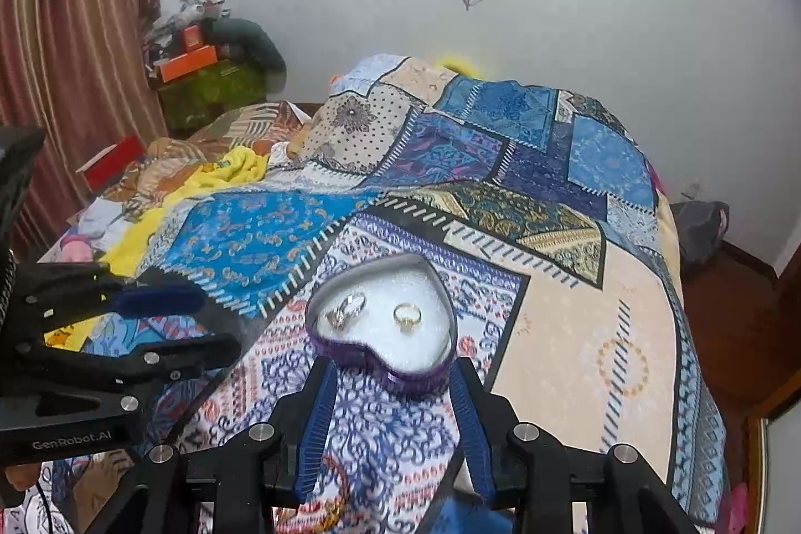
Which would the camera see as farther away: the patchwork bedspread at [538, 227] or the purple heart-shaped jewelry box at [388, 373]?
The patchwork bedspread.
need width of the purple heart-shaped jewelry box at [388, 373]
Approx. 9.6 cm.
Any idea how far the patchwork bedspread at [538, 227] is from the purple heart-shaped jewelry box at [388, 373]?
Approx. 21.9 cm.
